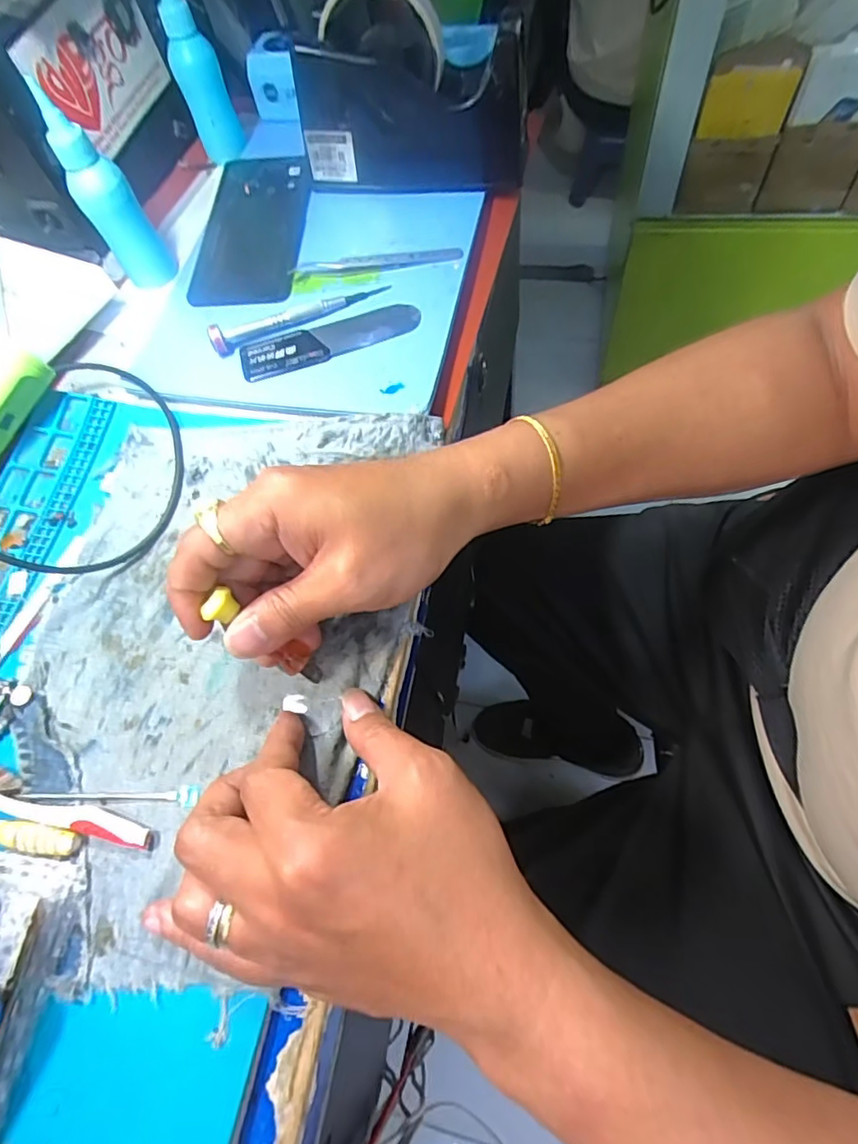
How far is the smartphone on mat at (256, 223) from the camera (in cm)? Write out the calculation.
Opposite edges: (270, 158), (235, 305)
True span parallel to the image plane ≈ 11.3 cm
Span in pixels = √((270 − 235)² + (305 − 158)²) = 151 px
Focal length ≈ 560 px
Distance = focal length × true span / span in pixels = 560 × 11.3 / 151 = 41.9 cm
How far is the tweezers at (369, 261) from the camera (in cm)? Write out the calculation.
Opposite edges: (295, 273), (463, 253)
True span parallel to the image plane ≈ 11.7 cm
Span in pixels = √((463 − 295)² + (273 − 253)²) = 169 px
Distance = focal length × true span / span in pixels = 560 × 11.7 / 169 = 38.8 cm
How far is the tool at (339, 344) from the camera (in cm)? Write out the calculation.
Opposite edges: (241, 367), (420, 314)
True span parallel to the image plane ≈ 12.2 cm
Span in pixels = √((420 − 241)² + (367 − 314)²) = 187 px
Distance = focal length × true span / span in pixels = 560 × 12.2 / 187 = 36.5 cm
